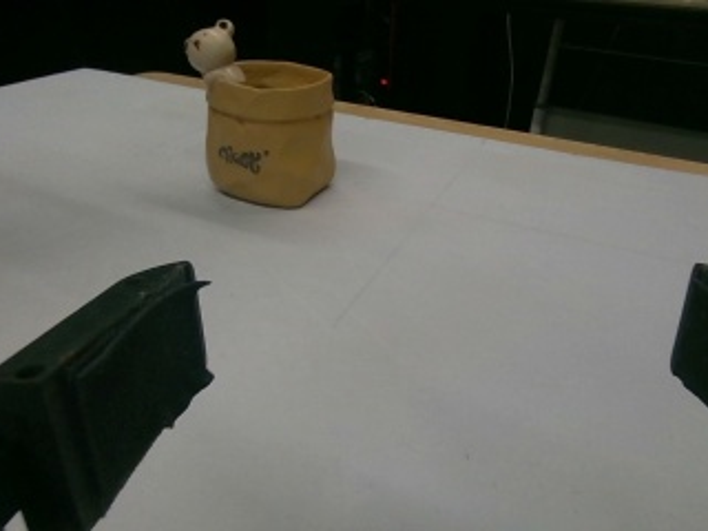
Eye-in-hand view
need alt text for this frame A tan pot with a white bear figurine on its rim stands on a white table in front of an open dark gripper.
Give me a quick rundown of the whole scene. A tan, sack-shaped pot with a small white bear figure on its rim sits toward the back of a white-covered table. Two dark gripper fingers come in from the left and right edges. The background is mostly dark, with a tiny red light visible.
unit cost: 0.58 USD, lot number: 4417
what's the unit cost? 0.58 USD
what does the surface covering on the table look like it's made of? It looks like white paper or a similar thin sheet material.
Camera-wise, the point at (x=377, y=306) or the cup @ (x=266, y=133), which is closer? The point at (x=377, y=306).
